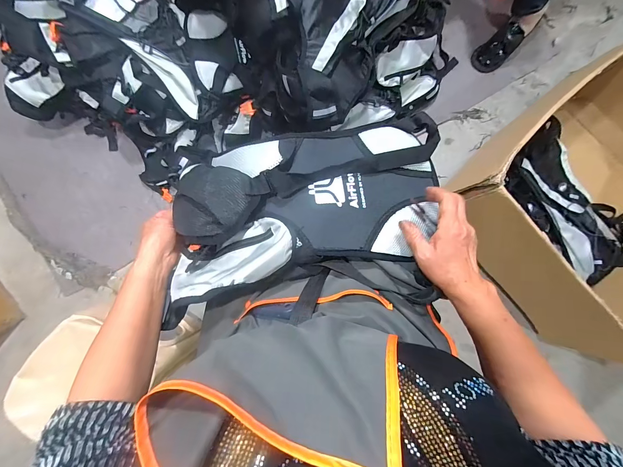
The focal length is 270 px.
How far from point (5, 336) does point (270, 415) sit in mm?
1121

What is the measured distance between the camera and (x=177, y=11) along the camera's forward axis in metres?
0.72

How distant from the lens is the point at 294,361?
0.693ft

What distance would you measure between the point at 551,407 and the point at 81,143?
1266mm

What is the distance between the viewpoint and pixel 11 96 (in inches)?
31.72

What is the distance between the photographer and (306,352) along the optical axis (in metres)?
0.22

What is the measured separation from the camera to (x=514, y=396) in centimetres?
29.2

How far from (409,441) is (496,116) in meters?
1.13

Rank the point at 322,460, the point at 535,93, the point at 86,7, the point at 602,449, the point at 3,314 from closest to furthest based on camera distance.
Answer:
the point at 322,460, the point at 602,449, the point at 86,7, the point at 3,314, the point at 535,93

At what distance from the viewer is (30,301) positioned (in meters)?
0.84

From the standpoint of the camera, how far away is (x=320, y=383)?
0.20 metres

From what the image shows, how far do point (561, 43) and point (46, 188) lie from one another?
1844 mm

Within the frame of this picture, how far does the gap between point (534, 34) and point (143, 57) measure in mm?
1337

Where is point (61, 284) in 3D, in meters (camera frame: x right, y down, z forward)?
(-0.779, 0.159, 0.851)

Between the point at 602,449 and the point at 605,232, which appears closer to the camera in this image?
the point at 602,449

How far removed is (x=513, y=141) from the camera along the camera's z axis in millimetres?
639

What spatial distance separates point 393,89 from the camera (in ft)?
2.69

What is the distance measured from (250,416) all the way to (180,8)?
948 millimetres

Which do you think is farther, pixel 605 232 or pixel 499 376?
pixel 605 232

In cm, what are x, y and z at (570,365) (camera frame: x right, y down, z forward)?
(74.7, 38.0, 78.5)

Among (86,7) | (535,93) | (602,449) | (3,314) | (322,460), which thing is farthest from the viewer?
(535,93)

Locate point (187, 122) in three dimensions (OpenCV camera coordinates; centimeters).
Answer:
(-38.4, -34.6, 84.7)

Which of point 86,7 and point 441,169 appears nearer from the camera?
point 86,7
